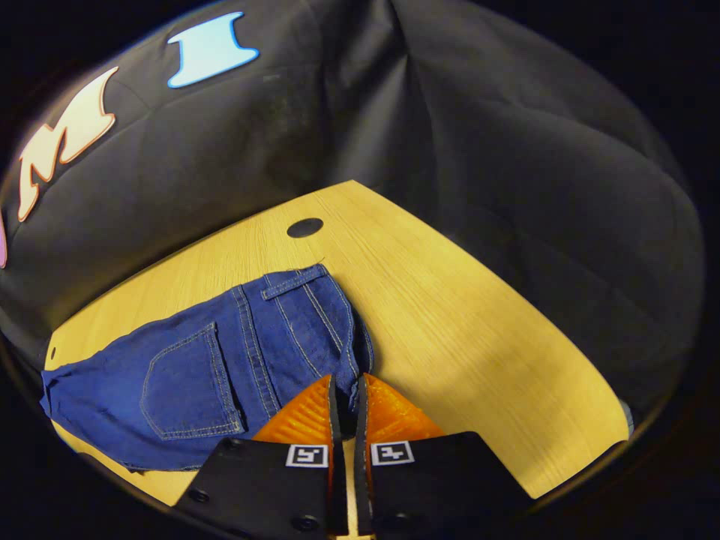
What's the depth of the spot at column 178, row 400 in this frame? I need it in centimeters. It's 11.6 centimeters away.
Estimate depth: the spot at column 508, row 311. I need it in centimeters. That's 15.1 centimeters.
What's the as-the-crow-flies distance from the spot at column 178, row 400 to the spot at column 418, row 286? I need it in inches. Around 8.7 inches.
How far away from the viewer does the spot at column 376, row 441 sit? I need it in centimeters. The depth is 6.7 centimeters.
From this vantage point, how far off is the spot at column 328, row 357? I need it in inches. About 5.5 inches from the camera.
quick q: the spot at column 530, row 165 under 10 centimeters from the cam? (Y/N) N
